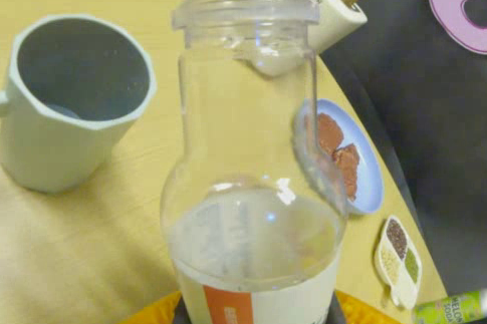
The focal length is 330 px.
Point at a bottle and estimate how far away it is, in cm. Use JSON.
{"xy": [253, 191], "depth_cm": 8.5}
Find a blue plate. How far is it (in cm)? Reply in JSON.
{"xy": [364, 203], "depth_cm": 46.7}
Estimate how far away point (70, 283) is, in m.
0.17
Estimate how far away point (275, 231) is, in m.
0.09
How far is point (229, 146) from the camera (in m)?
0.09
